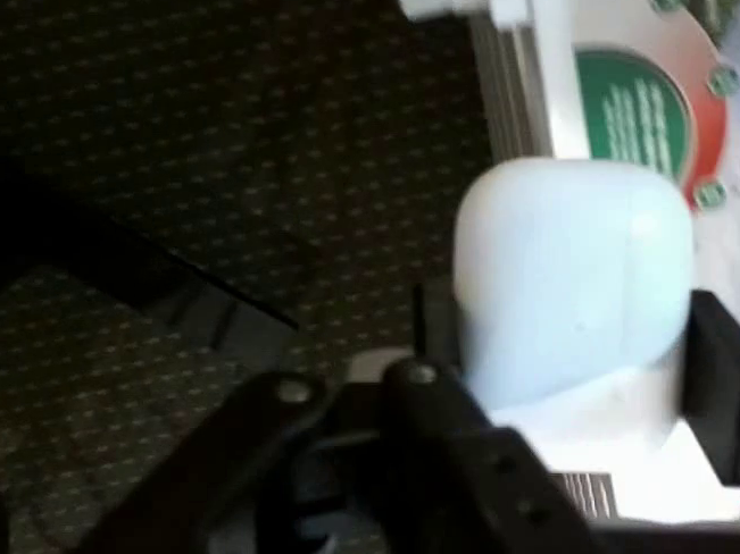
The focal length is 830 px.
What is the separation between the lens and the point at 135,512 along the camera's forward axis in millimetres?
95

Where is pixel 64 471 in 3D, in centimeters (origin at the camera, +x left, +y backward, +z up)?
(39.1, -111.4, -25.0)

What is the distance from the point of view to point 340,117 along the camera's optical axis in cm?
94.8

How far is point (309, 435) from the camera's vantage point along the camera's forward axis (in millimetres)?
112

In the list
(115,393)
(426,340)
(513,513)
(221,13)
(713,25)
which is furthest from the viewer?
(115,393)

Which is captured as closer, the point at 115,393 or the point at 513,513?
the point at 513,513

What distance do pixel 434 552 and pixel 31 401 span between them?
1074mm

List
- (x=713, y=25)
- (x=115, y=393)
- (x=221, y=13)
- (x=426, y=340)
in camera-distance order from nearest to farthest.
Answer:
(x=426, y=340) → (x=713, y=25) → (x=221, y=13) → (x=115, y=393)

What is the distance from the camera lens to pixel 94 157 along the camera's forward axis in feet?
3.19

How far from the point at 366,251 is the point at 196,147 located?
0.23 m

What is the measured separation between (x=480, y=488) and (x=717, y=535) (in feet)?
0.09

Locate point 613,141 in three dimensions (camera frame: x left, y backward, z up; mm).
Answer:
(-90, -303, 50)

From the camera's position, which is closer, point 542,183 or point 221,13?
point 542,183

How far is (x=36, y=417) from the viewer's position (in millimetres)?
1088

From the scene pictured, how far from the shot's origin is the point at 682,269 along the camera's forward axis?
0.15 m

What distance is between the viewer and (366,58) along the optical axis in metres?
0.92

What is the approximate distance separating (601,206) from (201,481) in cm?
8.2

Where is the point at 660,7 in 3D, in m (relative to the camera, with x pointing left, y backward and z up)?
(-0.103, -0.285, 0.096)

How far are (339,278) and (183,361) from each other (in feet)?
0.73

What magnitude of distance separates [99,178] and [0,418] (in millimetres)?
345

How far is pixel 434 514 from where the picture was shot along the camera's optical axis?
0.331ft

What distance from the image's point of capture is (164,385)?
106.7 centimetres

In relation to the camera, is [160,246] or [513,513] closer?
[513,513]
